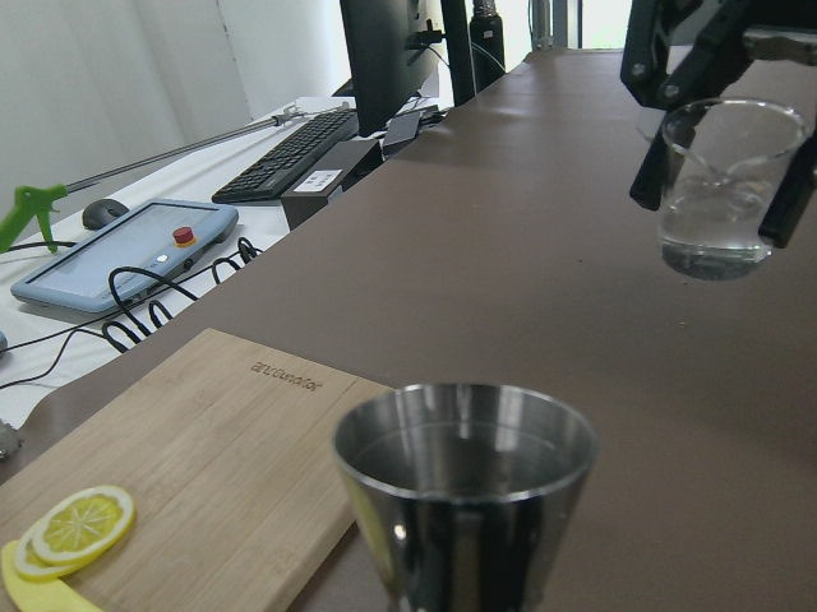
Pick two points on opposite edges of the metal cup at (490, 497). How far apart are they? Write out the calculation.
Physical size ≈ 5.0 cm
Opposite edges: (350, 497), (577, 497)
Apparent size = 577 − 350 = 227 px
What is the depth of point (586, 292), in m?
0.52
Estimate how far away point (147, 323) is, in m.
0.76
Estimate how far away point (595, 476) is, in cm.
36.4
